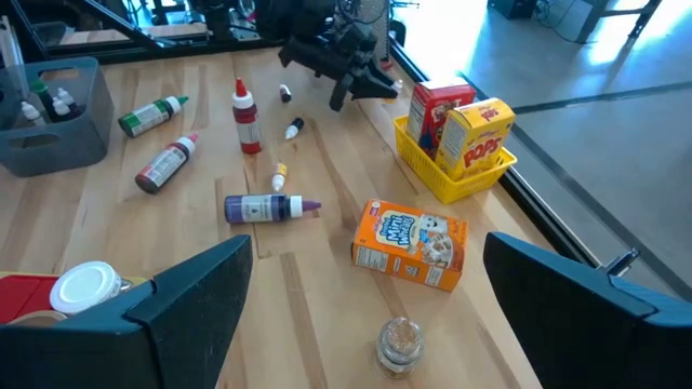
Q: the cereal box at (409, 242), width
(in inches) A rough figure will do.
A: 3
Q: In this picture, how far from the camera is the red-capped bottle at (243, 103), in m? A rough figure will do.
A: 0.49
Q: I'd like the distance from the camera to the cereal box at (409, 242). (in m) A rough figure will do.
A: 0.39
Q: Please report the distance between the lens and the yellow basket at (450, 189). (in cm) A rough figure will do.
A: 46
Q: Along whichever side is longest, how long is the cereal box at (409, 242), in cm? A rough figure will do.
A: 12
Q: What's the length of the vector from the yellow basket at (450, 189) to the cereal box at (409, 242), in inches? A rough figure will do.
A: 4
